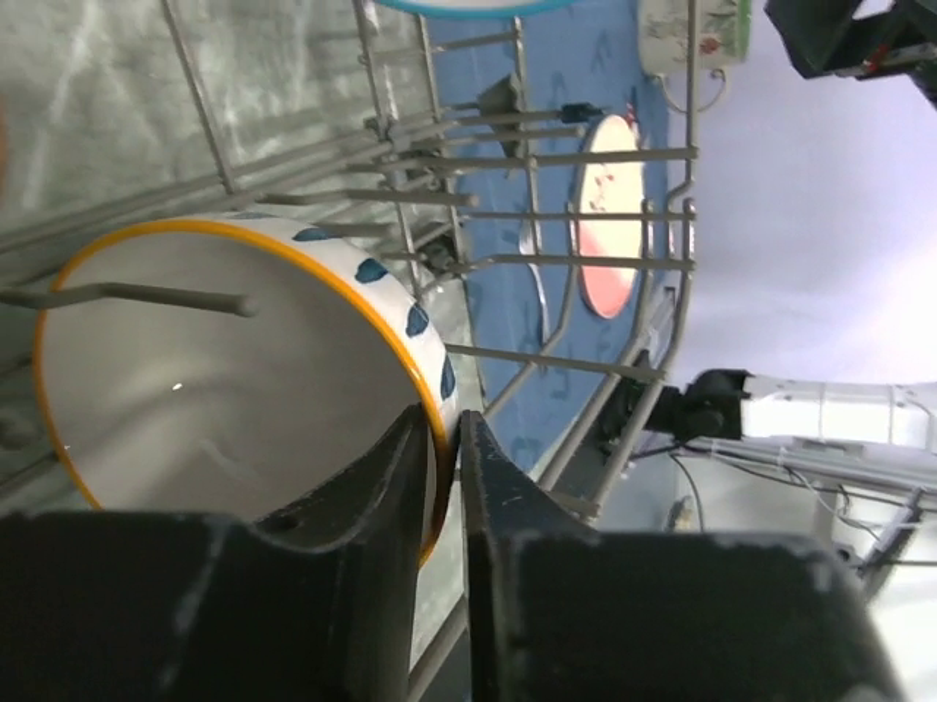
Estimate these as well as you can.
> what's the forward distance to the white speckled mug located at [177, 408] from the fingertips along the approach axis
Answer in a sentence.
Along the tool axis, the white speckled mug located at [177, 408] sits beyond the tool tip by 0.021 meters.
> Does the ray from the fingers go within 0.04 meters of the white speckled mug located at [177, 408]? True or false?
false
